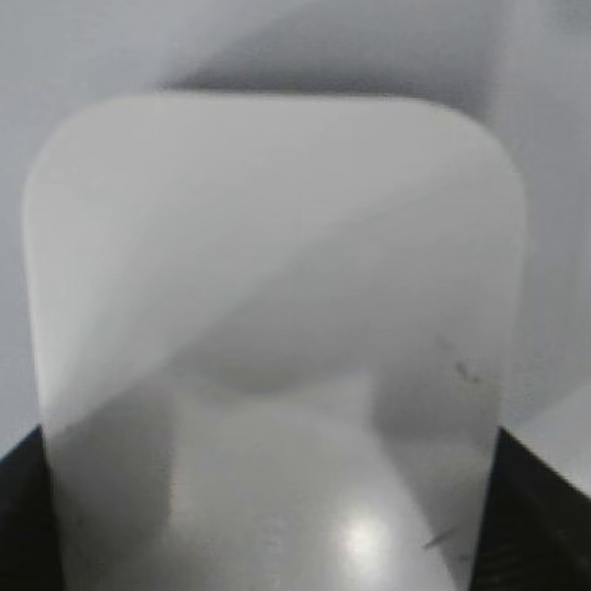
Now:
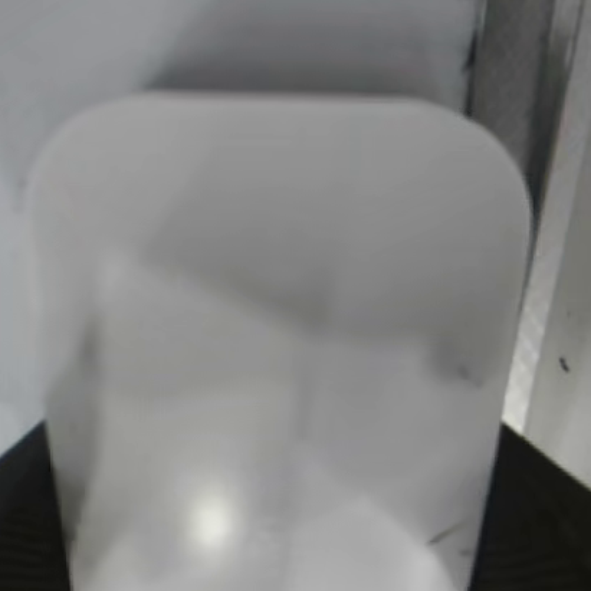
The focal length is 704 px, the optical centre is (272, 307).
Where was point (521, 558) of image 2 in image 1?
on the gripper
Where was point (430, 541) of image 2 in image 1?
moved
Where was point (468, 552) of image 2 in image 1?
moved
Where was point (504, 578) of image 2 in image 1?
on the gripper
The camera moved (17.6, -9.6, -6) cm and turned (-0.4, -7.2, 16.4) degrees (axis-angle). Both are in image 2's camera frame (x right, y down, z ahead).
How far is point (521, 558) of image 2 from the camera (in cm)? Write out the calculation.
Same point in image 1: it moves with the camera, so can't triangulate
Estimated depth: about 9.1 cm
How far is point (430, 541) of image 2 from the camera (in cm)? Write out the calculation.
Same point in image 1: it moved, so can't triangulate
Estimated depth: about 10.1 cm
